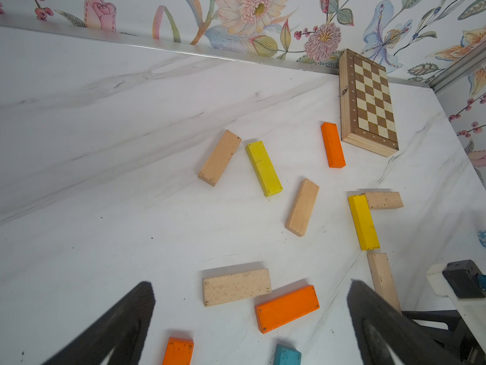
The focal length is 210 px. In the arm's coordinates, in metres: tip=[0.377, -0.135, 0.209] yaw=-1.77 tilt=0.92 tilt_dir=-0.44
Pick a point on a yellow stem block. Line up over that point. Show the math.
Yellow stem block: pixel (363, 223)
Spot straight below the gripper: (209, 281)
Offset right in the image ≈ 0.259 m
Offset up in the image ≈ 0.084 m
Image right, in the arm's axes = (cos(yaw), sin(yaw)) = (cos(-1.77), sin(-1.77)) = (-0.198, -0.980)
Image up, in the arm's axes = (-sin(yaw), cos(yaw)) = (0.980, -0.198)
Move = offset right × image right + offset up × image up = 0.259 × (-0.198, -0.980) + 0.084 × (0.980, -0.198) = (0.031, -0.270) m
Target = tip + move = (0.377, -0.135) + (0.031, -0.270) = (0.408, -0.405) m
Distance to move = √(0.031² + (-0.270)²) = 0.272 m
Lined up before moving (within 0.02 m)? 0.272 ≥ 0.02, so no
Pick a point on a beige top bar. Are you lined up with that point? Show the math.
Beige top bar: pixel (383, 200)
Spot straight below the gripper: (209, 281)
Offset right in the image ≈ 0.316 m
Offset up in the image ≈ 0.127 m
Image right, in the arm's axes = (cos(yaw), sin(yaw)) = (cos(-1.77), sin(-1.77)) = (-0.198, -0.980)
Image up, in the arm's axes = (-sin(yaw), cos(yaw)) = (0.980, -0.198)
Move = offset right × image right + offset up × image up = 0.316 × (-0.198, -0.980) + 0.127 × (0.980, -0.198) = (0.062, -0.335) m
Target = tip + move = (0.377, -0.135) + (0.062, -0.335) = (0.439, -0.470) m
Distance to move = √(0.062² + (-0.335)²) = 0.341 m
Lined up (within 0.02 m)? 0.341 ≥ 0.02, so no
